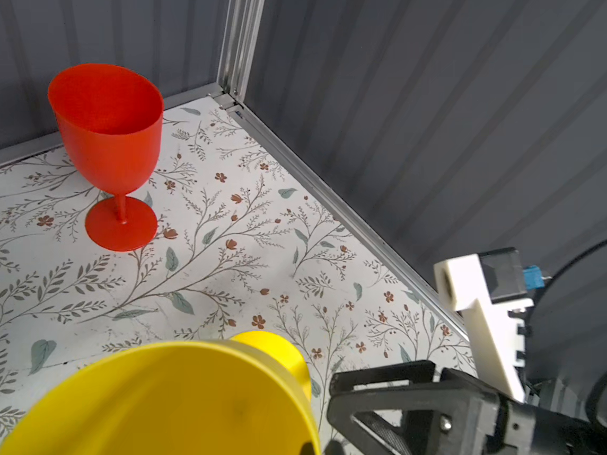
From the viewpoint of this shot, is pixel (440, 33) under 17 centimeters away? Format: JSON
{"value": false}
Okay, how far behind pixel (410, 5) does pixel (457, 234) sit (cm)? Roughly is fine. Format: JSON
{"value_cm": 8}
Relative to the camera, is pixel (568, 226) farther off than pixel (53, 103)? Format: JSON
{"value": true}
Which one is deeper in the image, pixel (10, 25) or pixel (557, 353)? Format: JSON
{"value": "pixel (557, 353)"}
